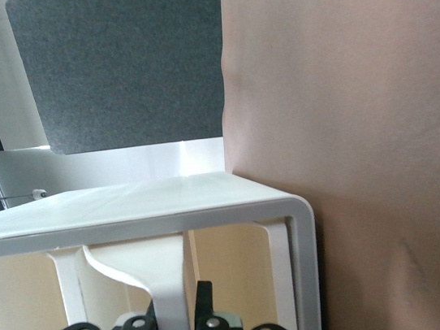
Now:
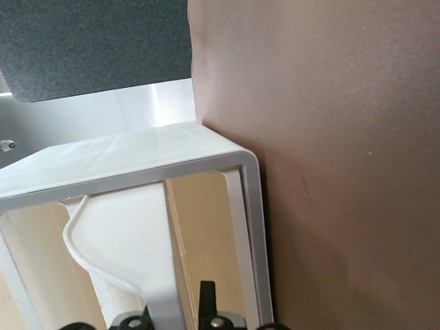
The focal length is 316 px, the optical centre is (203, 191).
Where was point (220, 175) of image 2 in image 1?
[260, 230]
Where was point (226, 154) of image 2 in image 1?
[269, 201]
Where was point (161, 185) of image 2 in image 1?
[180, 238]
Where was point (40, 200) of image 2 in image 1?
[22, 248]
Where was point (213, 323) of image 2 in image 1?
on the gripper
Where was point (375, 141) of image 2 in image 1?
out of view
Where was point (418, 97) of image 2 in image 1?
out of view
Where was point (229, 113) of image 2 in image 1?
[267, 157]
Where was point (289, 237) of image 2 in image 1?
[364, 325]
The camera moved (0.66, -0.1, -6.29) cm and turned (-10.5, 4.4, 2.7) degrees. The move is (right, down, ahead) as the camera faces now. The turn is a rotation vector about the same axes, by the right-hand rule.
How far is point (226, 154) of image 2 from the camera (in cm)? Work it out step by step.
In image 1: (269, 201)
Lens distortion: small
Without the rotation = (269, 201) rotated by (10.5, -4.4, -2.7) degrees = (244, 140)
Disparity in x = 244 - 226 = 18 px
Pixels from centre = 244 - 203 = 41 px
Depth = (focal length × move right - pixels from centre × move ahead) / disparity = (316 × 0.66 - 41 × (-6.29)) / 18 = (208.56 - (-257.89)) / 18 = 466.45 / 18 = 25.9 cm
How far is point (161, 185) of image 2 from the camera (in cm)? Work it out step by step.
In image 1: (180, 238)
Lens distortion: small
Without the rotation = (180, 238) rotated by (10.5, -4.4, -2.7) degrees = (157, 181)
Disparity in x = 157 - 161 = -4 px, too small to triangulate
Estimated depth ≈ 24.6 cm
